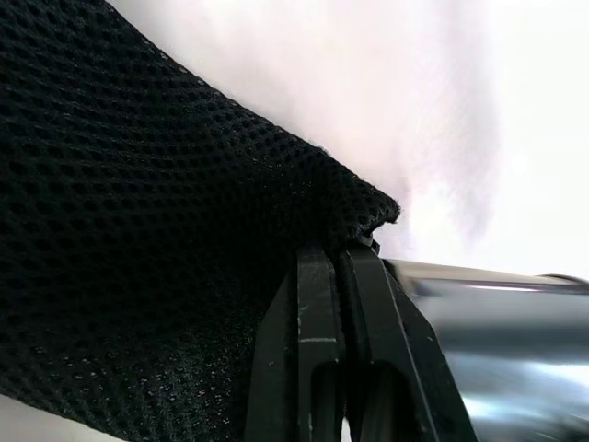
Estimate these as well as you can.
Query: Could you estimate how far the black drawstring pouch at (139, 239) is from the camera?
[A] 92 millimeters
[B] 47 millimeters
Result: A
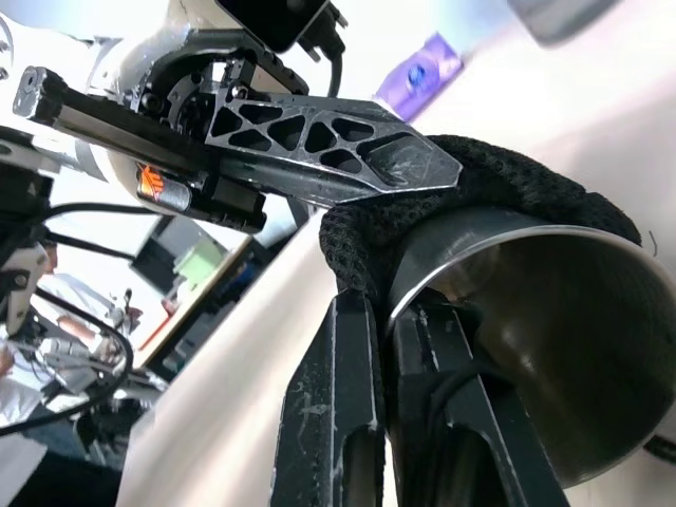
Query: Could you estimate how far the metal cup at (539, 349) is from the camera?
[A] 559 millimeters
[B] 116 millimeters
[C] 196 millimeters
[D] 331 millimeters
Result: B
